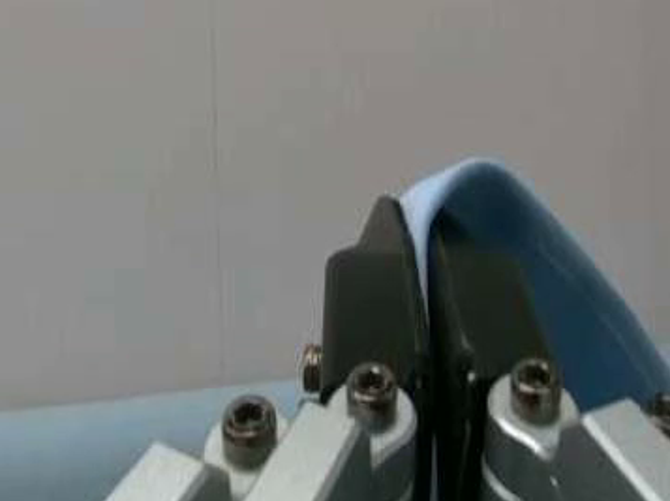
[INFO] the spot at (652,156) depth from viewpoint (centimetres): 82.1
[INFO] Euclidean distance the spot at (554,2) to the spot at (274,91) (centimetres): 38.3
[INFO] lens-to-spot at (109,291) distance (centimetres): 66.5
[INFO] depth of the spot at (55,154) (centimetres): 65.4
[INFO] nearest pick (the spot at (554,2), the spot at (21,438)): spot at (21,438)
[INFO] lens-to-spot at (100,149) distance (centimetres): 66.4
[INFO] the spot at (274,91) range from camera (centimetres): 70.7
